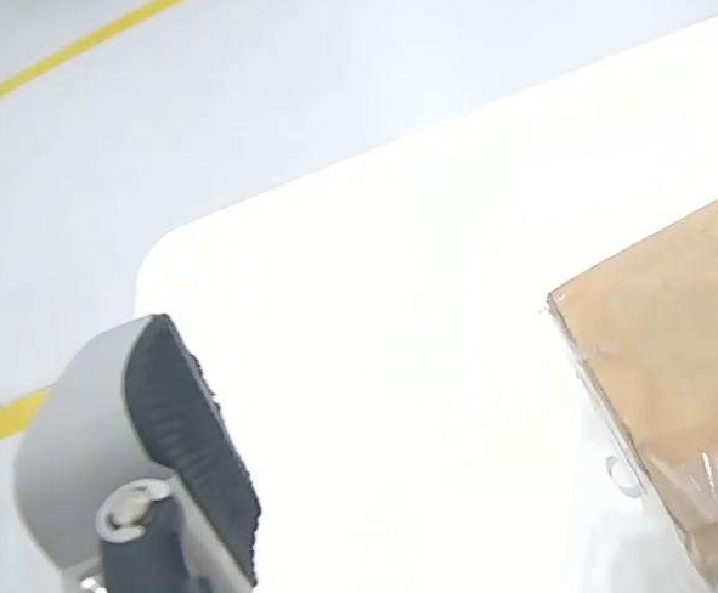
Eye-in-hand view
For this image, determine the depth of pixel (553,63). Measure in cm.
It's 135.3 centimetres away.

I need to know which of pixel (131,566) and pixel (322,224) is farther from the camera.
pixel (322,224)

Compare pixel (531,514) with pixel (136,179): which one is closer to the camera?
Should be pixel (531,514).

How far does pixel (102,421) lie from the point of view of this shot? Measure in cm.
9.1 centimetres.

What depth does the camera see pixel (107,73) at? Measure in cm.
Maybe 217.6 centimetres.

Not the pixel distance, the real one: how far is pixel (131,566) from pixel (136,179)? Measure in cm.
Straight line: 189.2 centimetres.

